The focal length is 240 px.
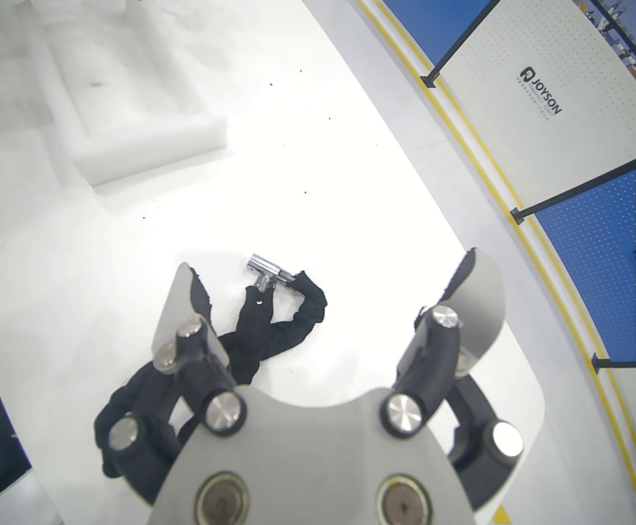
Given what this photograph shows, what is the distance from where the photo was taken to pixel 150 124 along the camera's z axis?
0.231 m

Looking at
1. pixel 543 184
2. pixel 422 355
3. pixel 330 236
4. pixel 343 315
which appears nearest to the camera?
pixel 422 355

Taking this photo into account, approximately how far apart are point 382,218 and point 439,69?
2544mm

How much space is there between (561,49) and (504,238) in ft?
4.427

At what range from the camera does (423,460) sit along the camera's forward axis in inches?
1.95

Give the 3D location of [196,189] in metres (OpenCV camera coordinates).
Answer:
(-0.144, -0.077, 0.278)

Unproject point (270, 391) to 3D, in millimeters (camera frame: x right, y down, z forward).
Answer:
(-49, 143, 243)

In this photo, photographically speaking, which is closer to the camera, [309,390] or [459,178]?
[309,390]

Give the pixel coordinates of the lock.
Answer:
[250, 324]

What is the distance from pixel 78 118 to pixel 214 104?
0.441 ft

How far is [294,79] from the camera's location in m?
0.393

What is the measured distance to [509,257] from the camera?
184.7cm

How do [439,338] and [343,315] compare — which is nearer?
[439,338]

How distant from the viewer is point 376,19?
2.164 meters

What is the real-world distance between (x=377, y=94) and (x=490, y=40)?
3.108 feet

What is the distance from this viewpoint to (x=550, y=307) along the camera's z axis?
1.867 metres

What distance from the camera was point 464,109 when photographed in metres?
2.054

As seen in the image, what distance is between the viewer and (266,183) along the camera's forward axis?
315 millimetres
